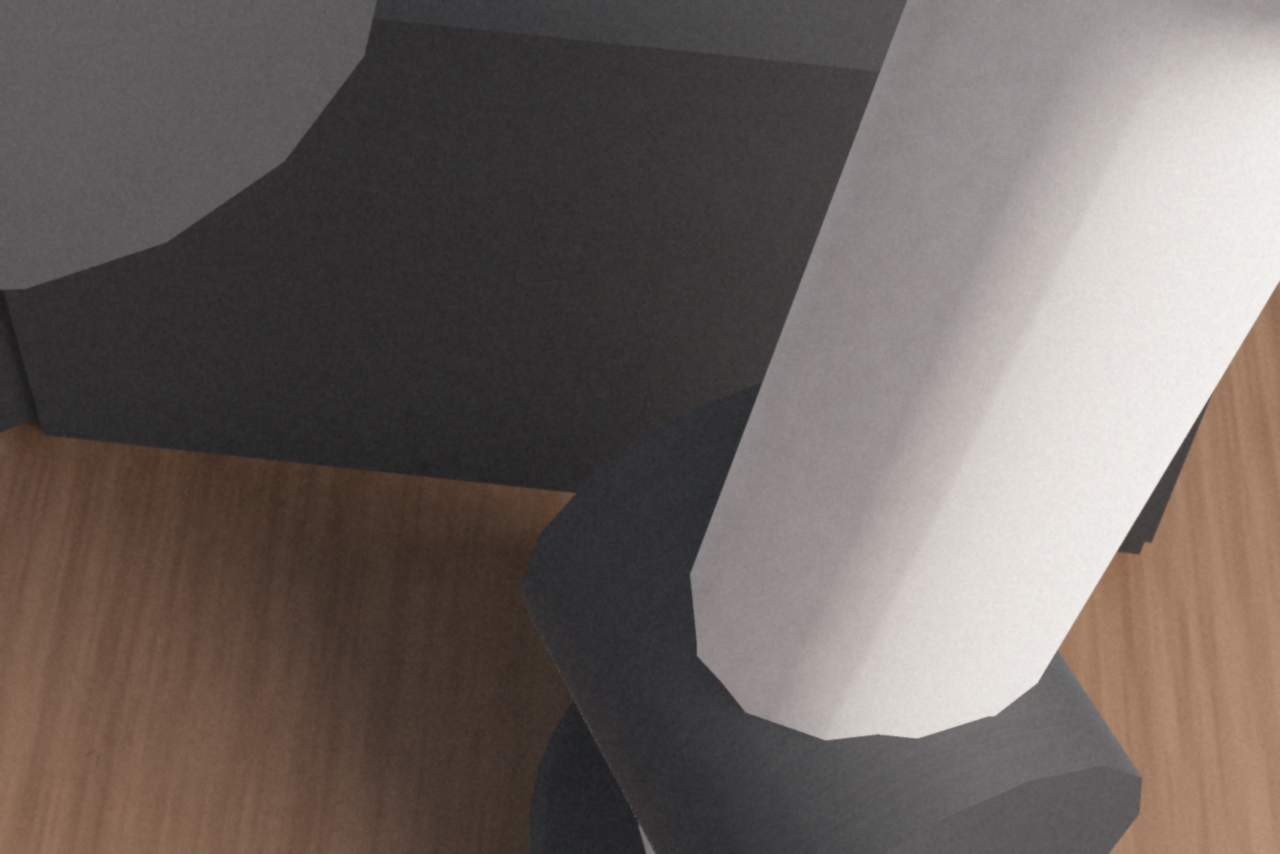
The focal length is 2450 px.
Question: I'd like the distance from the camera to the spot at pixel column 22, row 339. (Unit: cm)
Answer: Around 66.3 centimeters

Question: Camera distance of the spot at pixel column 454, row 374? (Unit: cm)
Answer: Around 65.5 centimeters

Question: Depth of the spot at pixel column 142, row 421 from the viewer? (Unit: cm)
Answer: Around 69.0 centimeters

